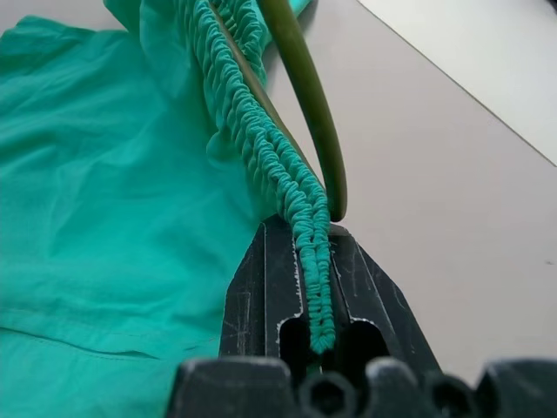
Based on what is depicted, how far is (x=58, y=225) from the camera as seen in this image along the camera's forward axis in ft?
0.63

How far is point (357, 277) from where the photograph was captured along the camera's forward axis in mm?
65

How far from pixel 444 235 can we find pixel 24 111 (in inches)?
11.11

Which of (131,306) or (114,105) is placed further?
(114,105)

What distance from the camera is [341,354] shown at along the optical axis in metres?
0.06

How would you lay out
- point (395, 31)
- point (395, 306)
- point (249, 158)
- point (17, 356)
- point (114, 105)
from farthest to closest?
point (395, 31)
point (114, 105)
point (17, 356)
point (249, 158)
point (395, 306)

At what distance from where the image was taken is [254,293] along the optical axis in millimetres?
62

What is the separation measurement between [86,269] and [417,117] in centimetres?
24.7

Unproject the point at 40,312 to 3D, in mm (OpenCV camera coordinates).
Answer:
(-115, 53, 166)

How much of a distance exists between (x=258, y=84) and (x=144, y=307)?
131mm

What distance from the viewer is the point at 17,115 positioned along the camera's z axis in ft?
0.74

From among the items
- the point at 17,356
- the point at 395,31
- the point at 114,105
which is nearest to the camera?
the point at 17,356

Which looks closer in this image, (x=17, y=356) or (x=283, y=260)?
(x=283, y=260)

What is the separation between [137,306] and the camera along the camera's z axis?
0.567ft

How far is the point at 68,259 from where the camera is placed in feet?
0.60

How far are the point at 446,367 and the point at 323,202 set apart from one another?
13.8 centimetres

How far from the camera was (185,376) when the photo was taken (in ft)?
0.15

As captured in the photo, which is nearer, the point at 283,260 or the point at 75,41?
the point at 283,260

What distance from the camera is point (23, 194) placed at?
0.655 ft

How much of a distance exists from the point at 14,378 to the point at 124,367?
1.82 inches

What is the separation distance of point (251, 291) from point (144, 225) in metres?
0.15

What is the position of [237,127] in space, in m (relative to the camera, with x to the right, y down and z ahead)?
(-0.010, -0.021, 0.095)

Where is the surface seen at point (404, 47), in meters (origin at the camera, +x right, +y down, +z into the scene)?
(0.119, -0.145, 0.315)
